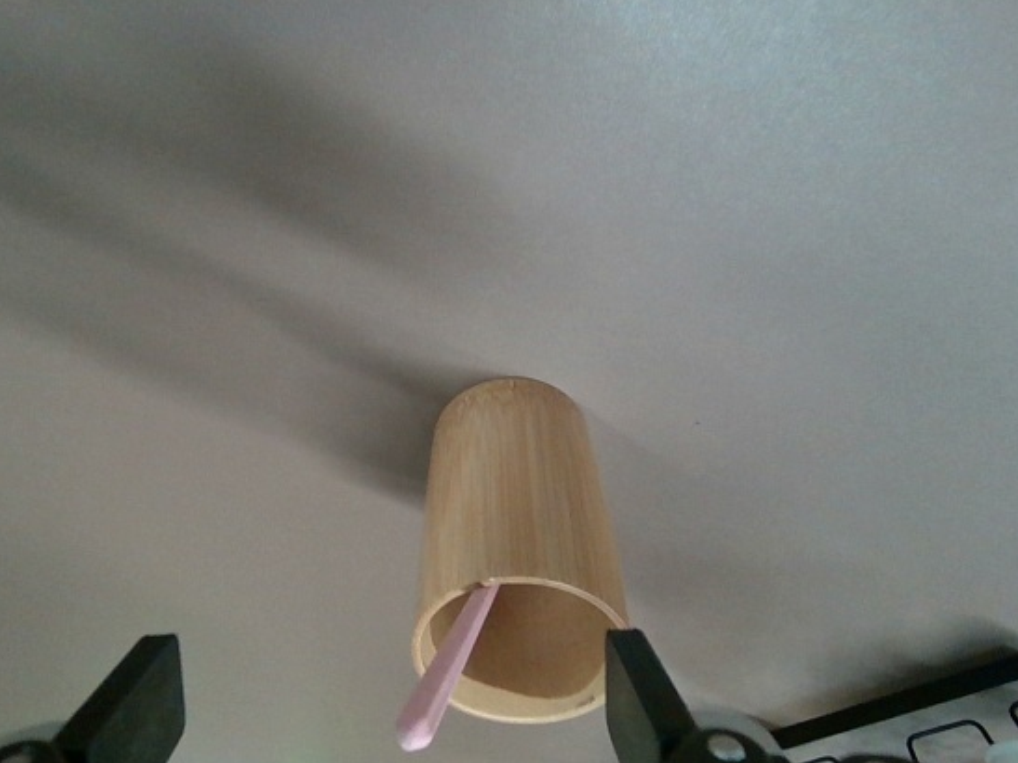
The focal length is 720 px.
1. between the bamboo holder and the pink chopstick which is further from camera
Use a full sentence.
Between the bamboo holder and the pink chopstick, the greater distance from the camera belongs to the bamboo holder.
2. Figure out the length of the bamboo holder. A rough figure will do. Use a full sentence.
Along its longest axis, the bamboo holder measures 14 cm.
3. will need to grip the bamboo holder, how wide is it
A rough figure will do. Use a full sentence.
The real-world width of the bamboo holder is close to 7 cm.
